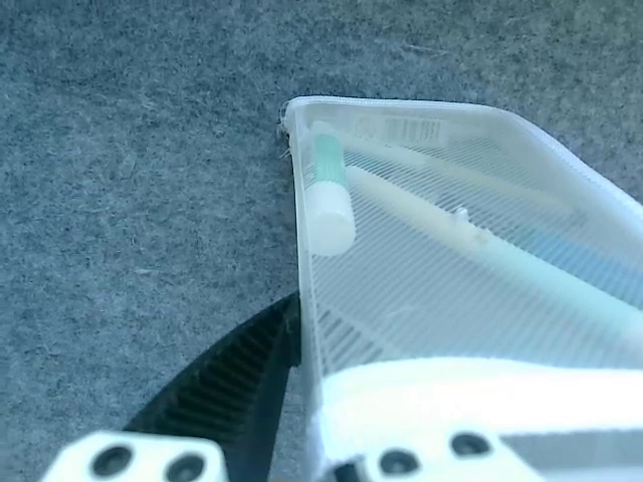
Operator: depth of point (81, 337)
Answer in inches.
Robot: The estimated depth of point (81, 337) from the camera is 11.0 inches.
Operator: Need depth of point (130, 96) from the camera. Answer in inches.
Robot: Measured from the camera, point (130, 96) is 10.5 inches away.
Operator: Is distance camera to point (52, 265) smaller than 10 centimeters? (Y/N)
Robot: N
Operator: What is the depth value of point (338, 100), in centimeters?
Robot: Point (338, 100) lies at roughly 26.2 centimeters from the camera.
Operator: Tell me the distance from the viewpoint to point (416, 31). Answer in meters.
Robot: The distance from the camera to point (416, 31) is 0.271 meters.
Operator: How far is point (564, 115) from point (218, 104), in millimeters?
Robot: The real-world distance between point (564, 115) and point (218, 104) is approximately 213 millimeters.
